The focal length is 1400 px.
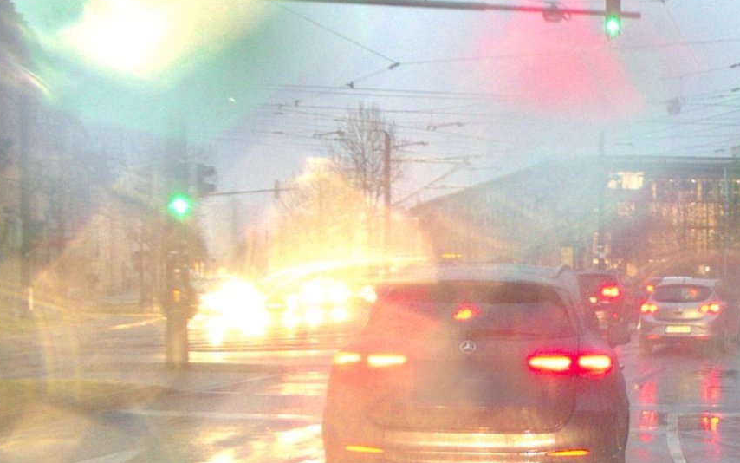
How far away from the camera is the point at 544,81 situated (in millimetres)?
7603

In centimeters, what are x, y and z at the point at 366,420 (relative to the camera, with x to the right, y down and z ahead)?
(-1, 98, 768)

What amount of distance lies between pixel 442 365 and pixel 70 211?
154ft

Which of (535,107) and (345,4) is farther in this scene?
(345,4)

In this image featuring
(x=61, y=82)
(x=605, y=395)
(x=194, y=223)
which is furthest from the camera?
(x=61, y=82)

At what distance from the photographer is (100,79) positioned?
52044mm

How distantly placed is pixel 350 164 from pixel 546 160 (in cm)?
109

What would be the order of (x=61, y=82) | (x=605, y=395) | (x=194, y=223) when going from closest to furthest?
(x=605, y=395)
(x=194, y=223)
(x=61, y=82)

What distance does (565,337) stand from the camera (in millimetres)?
7562

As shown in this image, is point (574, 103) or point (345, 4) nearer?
point (574, 103)

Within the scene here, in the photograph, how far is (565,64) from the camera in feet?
24.8

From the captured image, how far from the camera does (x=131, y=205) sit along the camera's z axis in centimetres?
6553

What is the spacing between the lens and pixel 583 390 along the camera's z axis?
7.56m

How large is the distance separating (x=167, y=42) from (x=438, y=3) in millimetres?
4595

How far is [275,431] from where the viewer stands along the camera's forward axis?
25.2 ft

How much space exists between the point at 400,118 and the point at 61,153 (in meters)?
45.7

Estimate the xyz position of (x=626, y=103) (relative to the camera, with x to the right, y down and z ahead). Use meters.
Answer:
(1.40, -0.67, 7.57)

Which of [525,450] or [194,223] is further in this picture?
[194,223]

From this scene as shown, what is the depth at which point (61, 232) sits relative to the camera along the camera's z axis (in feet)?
172

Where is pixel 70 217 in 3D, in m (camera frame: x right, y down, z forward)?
(-11.00, -0.49, 53.00)

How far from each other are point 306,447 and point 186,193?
1527 cm

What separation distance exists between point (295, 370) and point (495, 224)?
1.33 metres

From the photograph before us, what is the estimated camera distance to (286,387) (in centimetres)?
775
